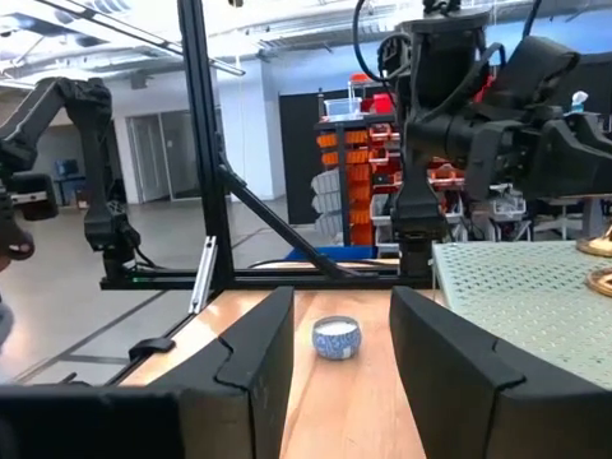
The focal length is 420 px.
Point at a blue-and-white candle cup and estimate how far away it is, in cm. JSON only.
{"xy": [337, 330], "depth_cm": 51.8}
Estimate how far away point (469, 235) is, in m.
2.377
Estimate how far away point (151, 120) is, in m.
5.188
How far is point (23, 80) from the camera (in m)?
4.957
